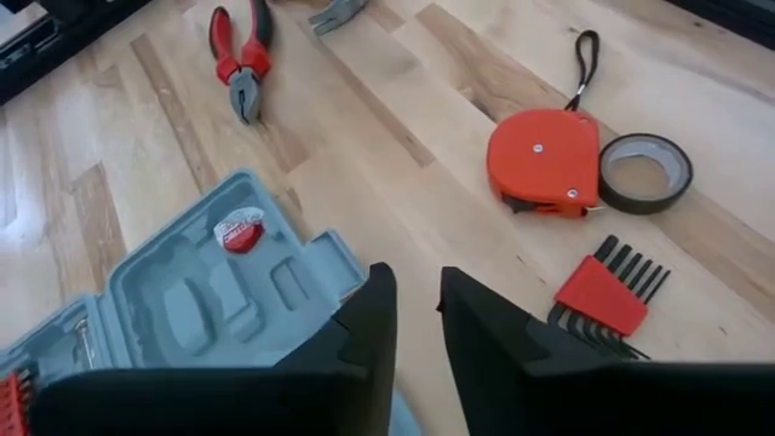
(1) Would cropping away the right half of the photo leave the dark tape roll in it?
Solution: No.
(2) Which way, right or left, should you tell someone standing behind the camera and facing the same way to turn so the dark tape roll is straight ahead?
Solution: Right.
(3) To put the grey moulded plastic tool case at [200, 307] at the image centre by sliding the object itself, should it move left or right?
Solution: Right.
